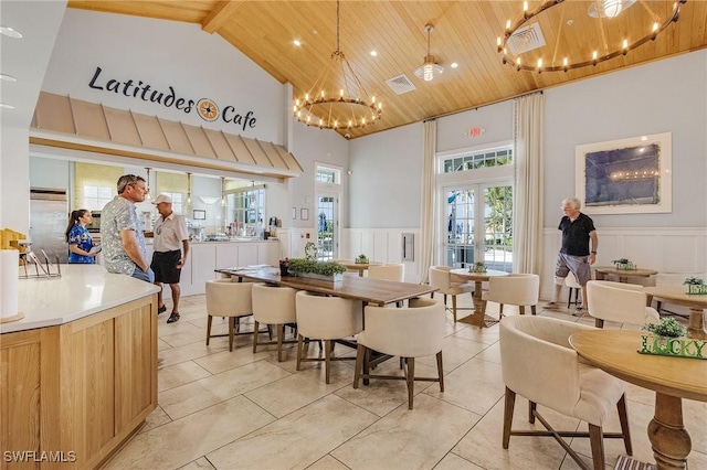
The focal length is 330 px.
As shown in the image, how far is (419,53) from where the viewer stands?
579cm

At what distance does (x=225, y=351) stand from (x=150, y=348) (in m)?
1.46

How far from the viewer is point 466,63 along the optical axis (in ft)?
19.1

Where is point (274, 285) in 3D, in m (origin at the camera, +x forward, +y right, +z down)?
(3.67, -0.89, 0.57)

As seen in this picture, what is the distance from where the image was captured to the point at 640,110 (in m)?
5.14

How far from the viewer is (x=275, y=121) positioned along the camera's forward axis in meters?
7.77

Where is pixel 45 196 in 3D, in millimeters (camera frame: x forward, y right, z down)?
(7465, -7045, -873)

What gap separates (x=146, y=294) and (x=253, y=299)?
1326 millimetres

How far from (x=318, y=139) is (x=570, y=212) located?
609cm

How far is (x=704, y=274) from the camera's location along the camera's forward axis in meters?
4.63

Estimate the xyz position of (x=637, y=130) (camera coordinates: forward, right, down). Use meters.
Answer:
(5.15, 4.50, -1.65)

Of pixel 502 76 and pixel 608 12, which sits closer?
pixel 608 12

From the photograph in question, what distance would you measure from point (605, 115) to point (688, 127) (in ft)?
3.46

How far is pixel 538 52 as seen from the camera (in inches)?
204

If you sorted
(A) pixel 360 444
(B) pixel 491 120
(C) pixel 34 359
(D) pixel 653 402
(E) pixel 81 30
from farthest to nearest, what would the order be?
(B) pixel 491 120
(E) pixel 81 30
(D) pixel 653 402
(A) pixel 360 444
(C) pixel 34 359

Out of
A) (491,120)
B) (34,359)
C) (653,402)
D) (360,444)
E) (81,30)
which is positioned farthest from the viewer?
(491,120)

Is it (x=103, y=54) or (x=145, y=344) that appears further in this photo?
(x=103, y=54)

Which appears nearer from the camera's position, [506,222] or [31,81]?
[31,81]

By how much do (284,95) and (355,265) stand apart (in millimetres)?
4861

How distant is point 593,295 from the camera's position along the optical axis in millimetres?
3484

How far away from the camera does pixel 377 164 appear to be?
28.9 feet

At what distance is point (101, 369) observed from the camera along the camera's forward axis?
5.70 feet

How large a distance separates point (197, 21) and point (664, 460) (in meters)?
8.40
